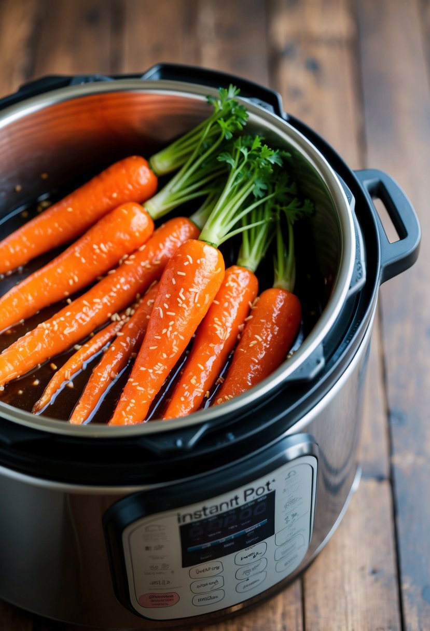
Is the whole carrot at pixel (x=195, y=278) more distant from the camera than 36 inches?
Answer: Nope
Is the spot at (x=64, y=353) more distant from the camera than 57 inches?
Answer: Nope
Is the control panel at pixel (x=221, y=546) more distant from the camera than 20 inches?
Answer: Yep
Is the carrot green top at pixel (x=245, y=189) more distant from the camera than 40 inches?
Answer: Nope
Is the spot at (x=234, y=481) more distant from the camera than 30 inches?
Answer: Nope
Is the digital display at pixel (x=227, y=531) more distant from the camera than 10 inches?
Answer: Yep
